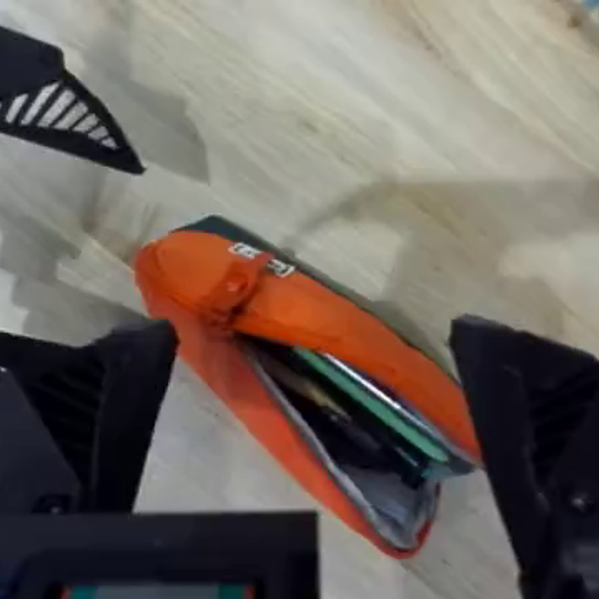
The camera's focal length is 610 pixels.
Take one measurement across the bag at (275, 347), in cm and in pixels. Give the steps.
Actual size ≈ 22.1 cm
Edge pixels: (149, 243), (439, 482)
Size in pixels = √((439 − 149)² + (482 − 243)²) = 376 px
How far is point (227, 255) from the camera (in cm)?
34.1
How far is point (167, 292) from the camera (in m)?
0.318
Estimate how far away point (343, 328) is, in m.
0.310
